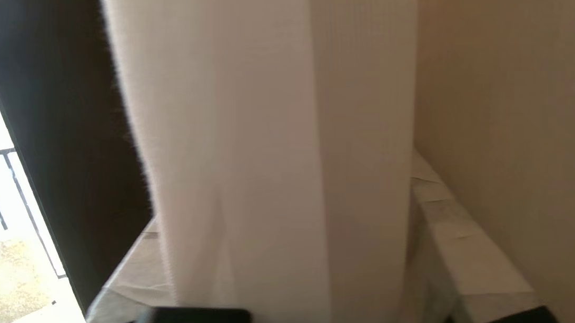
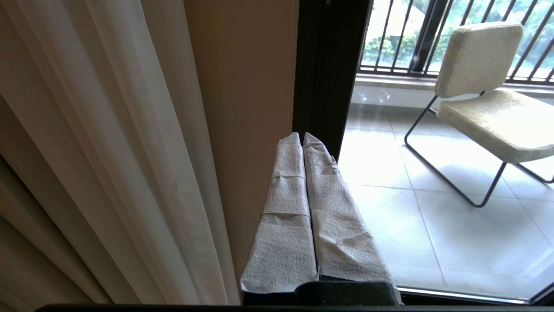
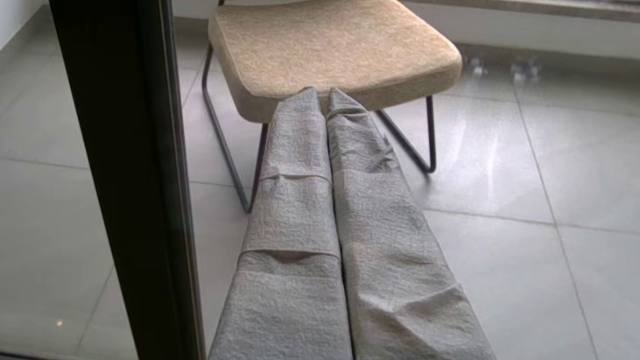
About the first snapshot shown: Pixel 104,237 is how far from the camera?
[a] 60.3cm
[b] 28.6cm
b
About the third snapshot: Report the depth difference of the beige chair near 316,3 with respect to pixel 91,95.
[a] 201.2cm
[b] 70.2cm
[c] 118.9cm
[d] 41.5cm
c
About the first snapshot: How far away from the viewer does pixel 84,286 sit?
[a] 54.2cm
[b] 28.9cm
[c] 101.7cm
b
